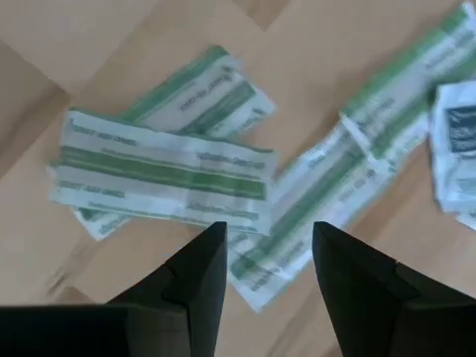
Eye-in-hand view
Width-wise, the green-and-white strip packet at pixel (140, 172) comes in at 3 centimeters.
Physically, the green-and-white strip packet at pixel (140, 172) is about 8 centimeters in length.
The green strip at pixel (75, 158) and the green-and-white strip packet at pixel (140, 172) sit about 2 centimeters from each other.
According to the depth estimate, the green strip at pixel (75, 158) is 12 centimeters from the camera.
